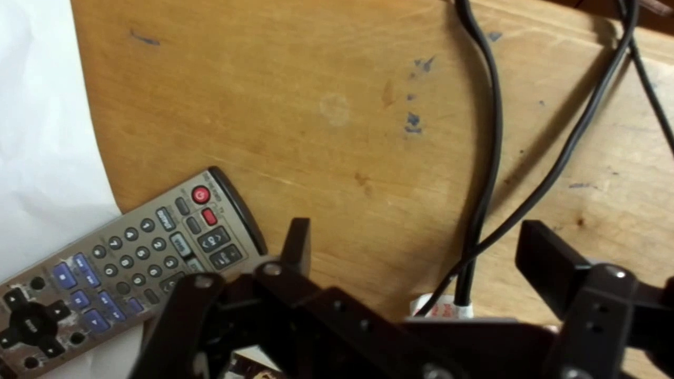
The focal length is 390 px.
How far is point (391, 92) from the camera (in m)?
0.176
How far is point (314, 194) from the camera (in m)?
0.189
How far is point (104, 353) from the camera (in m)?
0.212
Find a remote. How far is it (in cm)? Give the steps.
Position in the image: (95, 290)
Edges: (91, 233), (140, 323)
Size in the image = sqrt((140 - 91)^2 + (323 - 233)^2) = 102 px
Real size ≈ 5.0 cm
Distance = focal length * real size / size in the image = 390 * 5.0 / 102 = 19.1 cm
